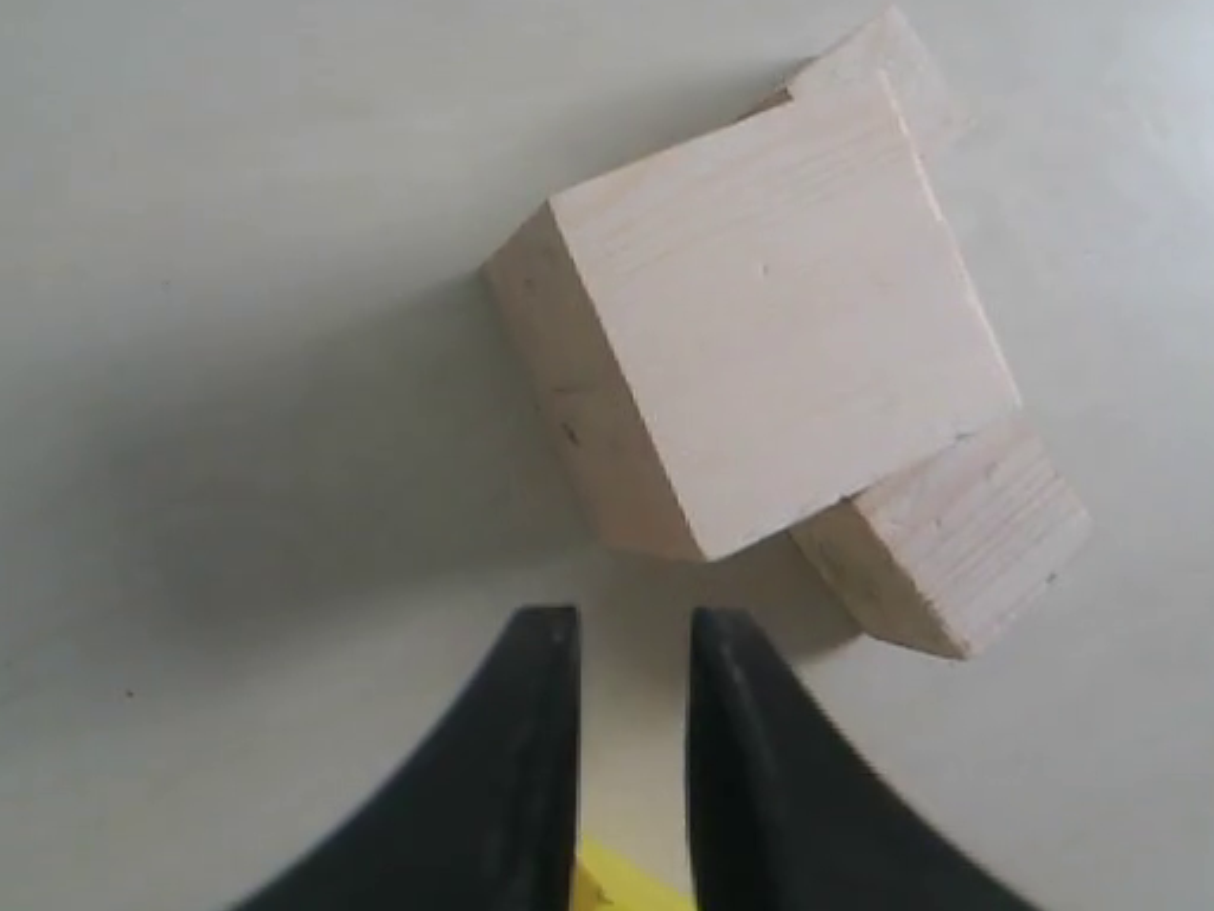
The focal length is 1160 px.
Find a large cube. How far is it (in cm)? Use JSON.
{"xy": [743, 311], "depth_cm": 23.1}
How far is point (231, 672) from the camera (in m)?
0.27
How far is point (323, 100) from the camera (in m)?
0.29
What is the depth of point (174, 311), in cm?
27.2
